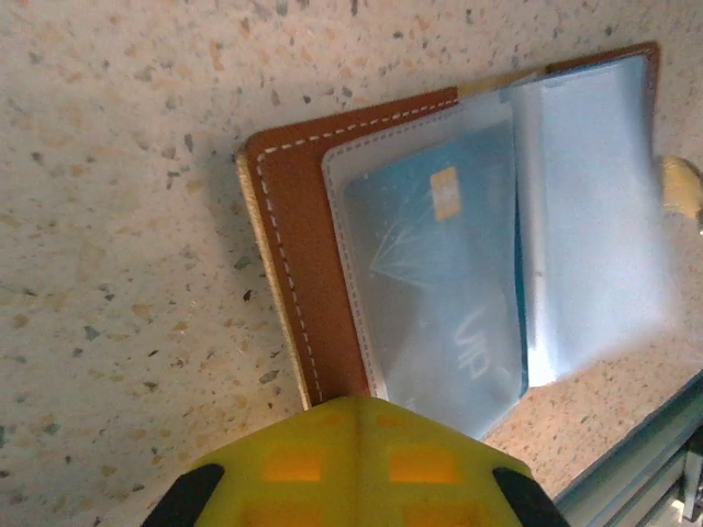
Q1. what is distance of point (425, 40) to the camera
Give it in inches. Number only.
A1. 4.0

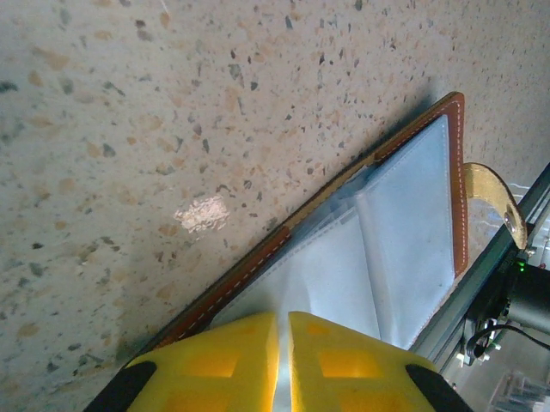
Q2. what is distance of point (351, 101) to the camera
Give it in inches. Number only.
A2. 4.2

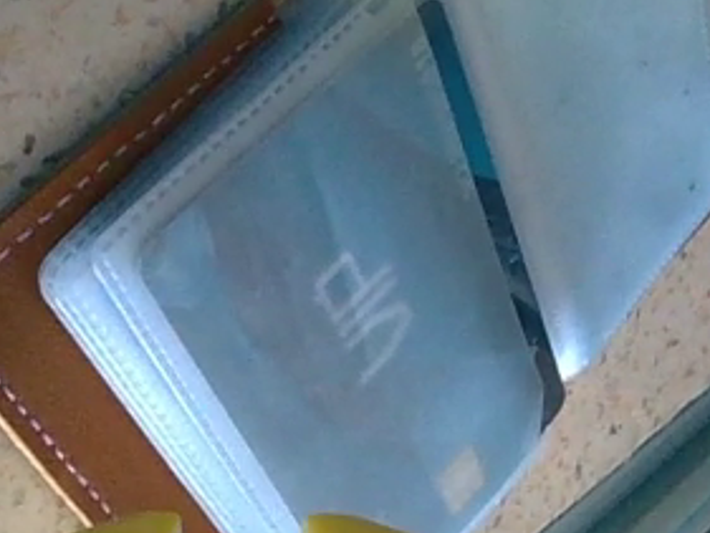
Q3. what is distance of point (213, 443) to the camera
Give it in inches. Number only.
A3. 4.9

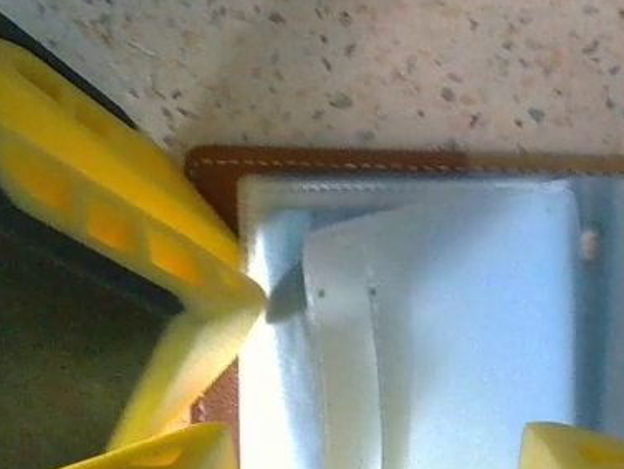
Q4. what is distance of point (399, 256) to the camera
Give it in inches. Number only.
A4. 4.9

